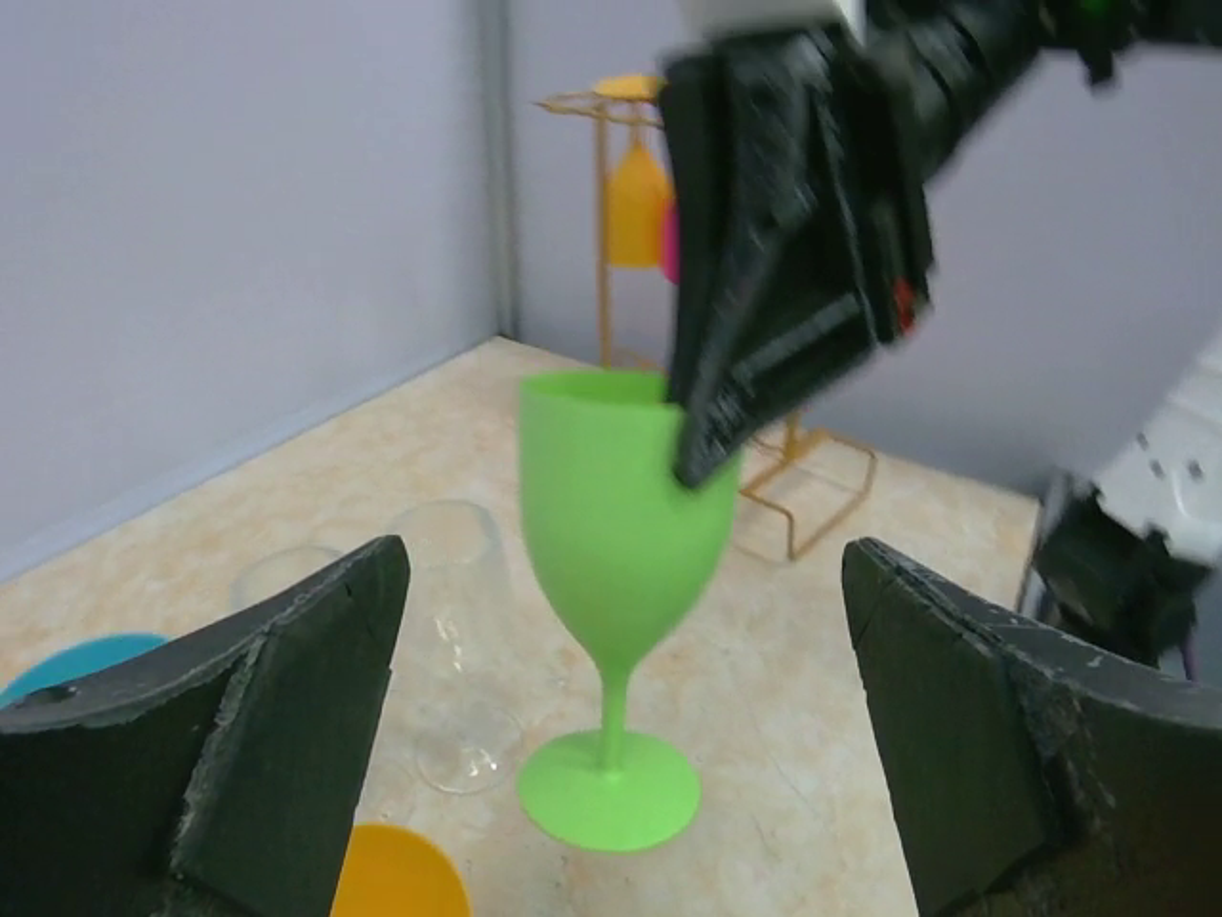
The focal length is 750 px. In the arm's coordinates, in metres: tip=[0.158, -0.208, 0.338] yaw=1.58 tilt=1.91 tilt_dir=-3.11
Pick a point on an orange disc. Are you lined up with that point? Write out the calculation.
Orange disc: at (396, 877)
Going straight down, the gripper lands: below the picture
Offset right in the picture ≈ -0.077 m
Offset up in the picture ≈ 0.035 m
Picture right, in the arm's axes = (cos(yaw), sin(yaw)) = (cos(1.58), sin(1.58)) = (-0.009, 1.000)
Picture up, in the arm's axes = (-sin(yaw), cos(yaw)) = (-1.000, -0.009)
Move = offset right × picture right + offset up × picture up = -0.077 × (-0.009, 1.000) + 0.035 × (-1.000, -0.009) = (-0.034, -0.077) m
Goal = tip + move = (0.158, -0.208) + (-0.034, -0.077) = (0.124, -0.285) m
Length of the move = √((-0.034)² + (-0.077)²) = 0.084 m
Lined up (within 0.02 m)? 0.084 ≥ 0.02, so no
